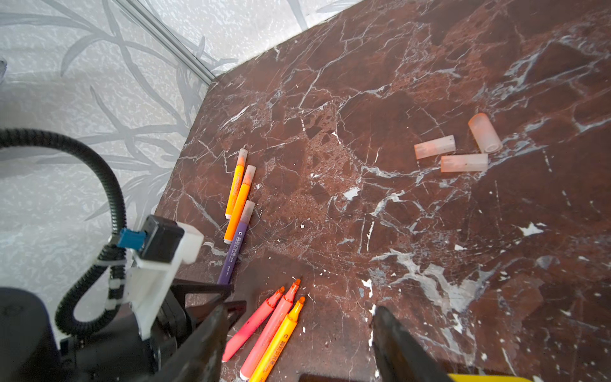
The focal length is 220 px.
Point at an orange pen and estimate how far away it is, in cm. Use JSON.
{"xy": [249, 174], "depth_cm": 38.5}
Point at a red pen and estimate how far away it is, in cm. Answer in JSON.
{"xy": [234, 344], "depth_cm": 26.9}
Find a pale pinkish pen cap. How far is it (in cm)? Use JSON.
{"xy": [438, 146], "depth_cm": 22.2}
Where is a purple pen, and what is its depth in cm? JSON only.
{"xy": [240, 231], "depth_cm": 34.3}
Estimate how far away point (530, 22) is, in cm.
22.8
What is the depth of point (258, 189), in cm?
37.3
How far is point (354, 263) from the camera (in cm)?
23.8
